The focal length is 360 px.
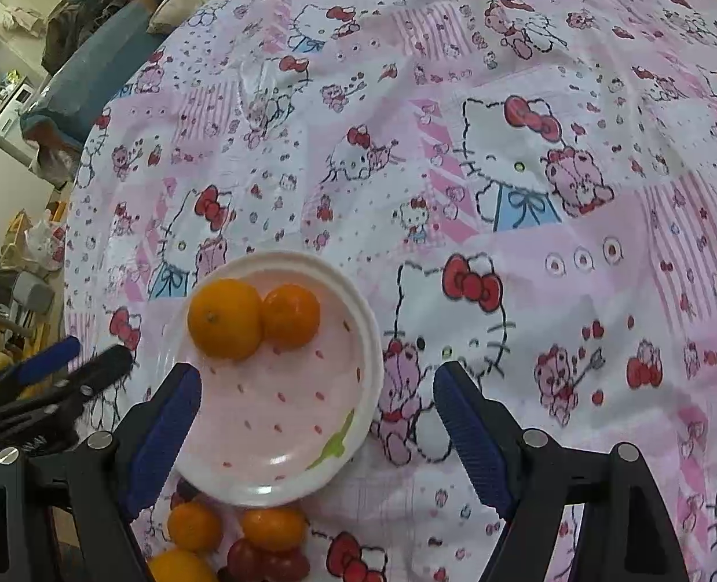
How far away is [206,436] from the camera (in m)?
0.253

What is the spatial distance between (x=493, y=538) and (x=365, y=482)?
93mm

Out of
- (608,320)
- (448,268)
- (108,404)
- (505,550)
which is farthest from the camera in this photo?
(108,404)

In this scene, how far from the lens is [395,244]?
26.0cm

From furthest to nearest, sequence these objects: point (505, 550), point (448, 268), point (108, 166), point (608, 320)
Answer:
point (108, 166) > point (448, 268) > point (608, 320) > point (505, 550)

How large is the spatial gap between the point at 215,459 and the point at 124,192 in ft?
1.191

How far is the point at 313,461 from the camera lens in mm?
216

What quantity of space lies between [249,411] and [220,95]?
1.323ft

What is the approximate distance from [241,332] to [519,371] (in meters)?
0.190

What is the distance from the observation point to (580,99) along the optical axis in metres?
0.232

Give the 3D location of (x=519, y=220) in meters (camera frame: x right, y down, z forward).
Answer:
(0.114, -0.048, 0.230)

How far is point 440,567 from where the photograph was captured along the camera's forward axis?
16.6 cm

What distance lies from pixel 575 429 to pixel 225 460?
0.248 meters

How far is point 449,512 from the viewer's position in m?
0.179

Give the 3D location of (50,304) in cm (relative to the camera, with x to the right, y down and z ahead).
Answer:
(-156.7, 9.4, 133.3)

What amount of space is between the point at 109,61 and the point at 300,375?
61.4 cm

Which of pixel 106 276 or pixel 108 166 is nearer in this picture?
pixel 106 276

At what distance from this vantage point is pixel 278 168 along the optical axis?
318mm

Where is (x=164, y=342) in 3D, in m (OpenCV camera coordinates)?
(-0.171, 0.048, 0.282)

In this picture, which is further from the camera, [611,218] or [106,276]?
[106,276]

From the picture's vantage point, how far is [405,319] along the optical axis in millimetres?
240

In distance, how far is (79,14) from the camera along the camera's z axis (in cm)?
43.4

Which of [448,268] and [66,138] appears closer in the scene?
[448,268]
